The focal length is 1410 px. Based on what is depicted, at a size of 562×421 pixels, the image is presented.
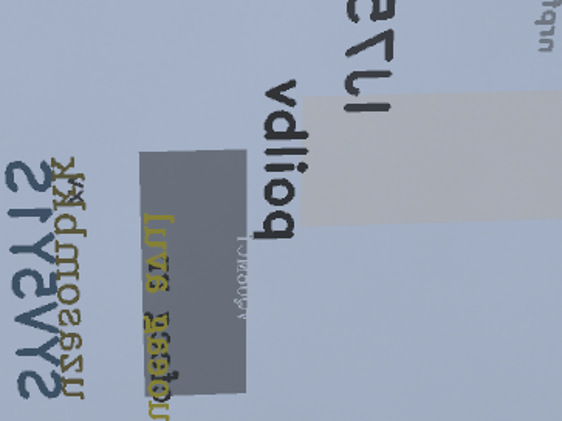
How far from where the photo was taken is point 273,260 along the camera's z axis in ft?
0.82

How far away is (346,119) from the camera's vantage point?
0.24 m

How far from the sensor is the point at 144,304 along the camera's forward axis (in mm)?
251

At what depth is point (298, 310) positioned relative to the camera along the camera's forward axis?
25.5cm

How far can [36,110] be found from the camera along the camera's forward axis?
0.780 ft

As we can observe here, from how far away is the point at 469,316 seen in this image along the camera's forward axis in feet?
0.85

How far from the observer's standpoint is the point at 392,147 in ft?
0.81

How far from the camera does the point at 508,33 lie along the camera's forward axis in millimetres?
244
